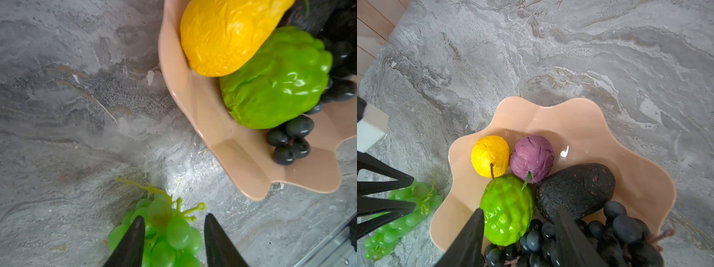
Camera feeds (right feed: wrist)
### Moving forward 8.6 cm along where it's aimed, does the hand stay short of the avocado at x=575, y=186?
No

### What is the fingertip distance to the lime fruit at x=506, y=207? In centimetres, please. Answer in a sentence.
The gap between the jaw tips and the lime fruit at x=506, y=207 is about 6.6 cm.

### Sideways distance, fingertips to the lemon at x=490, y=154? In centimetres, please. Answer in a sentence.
Compared with the fingertips, the lemon at x=490, y=154 sits off to the side by 2.9 cm left.

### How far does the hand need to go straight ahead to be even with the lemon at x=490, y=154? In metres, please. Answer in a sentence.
Projected onto the approach axis, the distance from the fingertips to the lemon at x=490, y=154 comes to 0.075 m.

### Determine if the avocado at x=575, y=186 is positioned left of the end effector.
No

